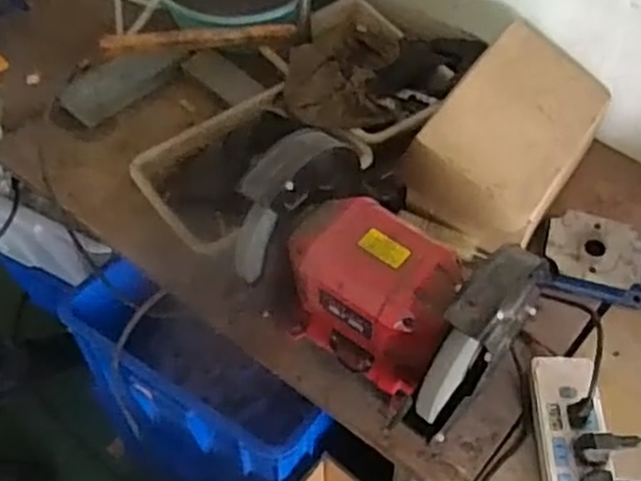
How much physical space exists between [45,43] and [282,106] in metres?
0.526

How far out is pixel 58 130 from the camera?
120.3cm

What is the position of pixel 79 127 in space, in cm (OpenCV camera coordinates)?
(-38.2, -17.9, 121.5)

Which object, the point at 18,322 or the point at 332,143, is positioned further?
the point at 18,322

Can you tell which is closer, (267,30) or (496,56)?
(496,56)

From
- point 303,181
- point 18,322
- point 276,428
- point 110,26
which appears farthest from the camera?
point 18,322

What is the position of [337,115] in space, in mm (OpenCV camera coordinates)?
(27, -181, 1078)

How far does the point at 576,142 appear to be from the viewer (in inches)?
39.91

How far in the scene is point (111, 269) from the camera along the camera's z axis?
3.822 ft

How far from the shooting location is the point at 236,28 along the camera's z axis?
119.0cm

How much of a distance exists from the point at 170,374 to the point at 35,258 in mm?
489

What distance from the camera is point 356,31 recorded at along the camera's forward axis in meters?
1.247

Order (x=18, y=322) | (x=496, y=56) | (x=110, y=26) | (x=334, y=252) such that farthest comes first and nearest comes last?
(x=18, y=322) → (x=110, y=26) → (x=496, y=56) → (x=334, y=252)

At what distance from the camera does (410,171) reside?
38.75 inches

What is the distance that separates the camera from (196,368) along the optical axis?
1.220 meters

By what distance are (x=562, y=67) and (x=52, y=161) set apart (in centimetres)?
78.0

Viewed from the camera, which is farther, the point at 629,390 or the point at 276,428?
the point at 276,428

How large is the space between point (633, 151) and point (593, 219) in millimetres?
156

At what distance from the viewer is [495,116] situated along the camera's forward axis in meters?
0.993

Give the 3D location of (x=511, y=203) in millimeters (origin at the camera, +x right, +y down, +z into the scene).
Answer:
(249, -48, 932)

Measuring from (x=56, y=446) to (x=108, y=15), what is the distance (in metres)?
0.920

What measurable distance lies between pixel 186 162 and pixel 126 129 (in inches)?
6.18

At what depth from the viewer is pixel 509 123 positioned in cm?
98.8
